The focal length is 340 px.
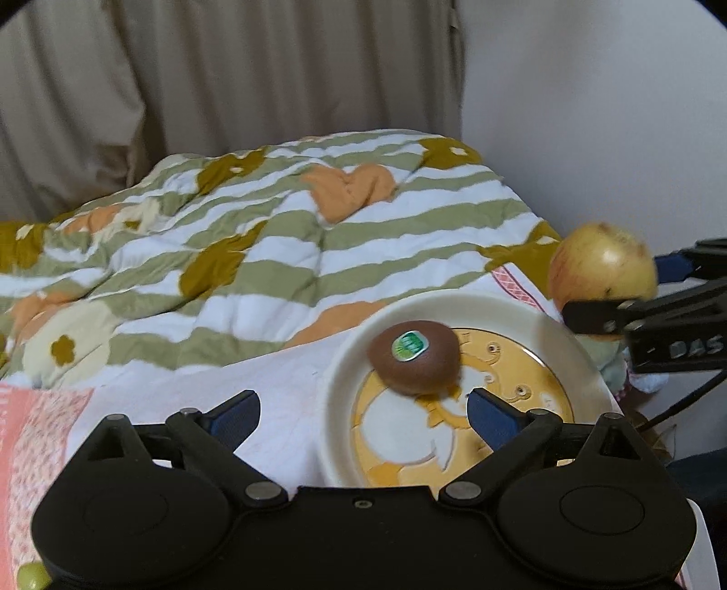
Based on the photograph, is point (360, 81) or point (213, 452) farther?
point (360, 81)

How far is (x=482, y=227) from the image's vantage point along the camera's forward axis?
0.655m

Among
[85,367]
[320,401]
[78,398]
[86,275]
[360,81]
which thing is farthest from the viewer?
[360,81]

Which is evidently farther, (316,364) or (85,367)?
(85,367)

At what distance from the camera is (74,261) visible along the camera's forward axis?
0.637m

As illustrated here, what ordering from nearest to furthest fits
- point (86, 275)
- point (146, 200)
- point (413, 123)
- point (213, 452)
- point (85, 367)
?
point (213, 452), point (85, 367), point (86, 275), point (146, 200), point (413, 123)

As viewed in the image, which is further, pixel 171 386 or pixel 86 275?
pixel 86 275

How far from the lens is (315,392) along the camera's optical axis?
24.7cm

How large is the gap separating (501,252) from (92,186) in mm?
1326

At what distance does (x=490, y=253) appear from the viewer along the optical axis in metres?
0.569

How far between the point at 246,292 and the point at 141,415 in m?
0.298

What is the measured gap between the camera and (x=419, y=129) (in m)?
1.234

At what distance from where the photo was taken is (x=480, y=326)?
261 mm

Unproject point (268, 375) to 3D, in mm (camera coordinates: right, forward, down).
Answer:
(-78, 267, 48)

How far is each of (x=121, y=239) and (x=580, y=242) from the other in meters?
0.898

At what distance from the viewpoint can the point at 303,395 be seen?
0.245 meters

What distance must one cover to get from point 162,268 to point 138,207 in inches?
13.91

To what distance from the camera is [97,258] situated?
0.649 meters

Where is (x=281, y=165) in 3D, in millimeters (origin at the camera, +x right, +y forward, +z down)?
(-234, 869, -426)

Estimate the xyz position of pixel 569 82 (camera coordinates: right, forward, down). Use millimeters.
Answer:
(491, 554, -563)

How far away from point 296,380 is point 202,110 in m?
1.166

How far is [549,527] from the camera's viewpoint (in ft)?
0.149

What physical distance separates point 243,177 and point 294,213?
1.171 ft
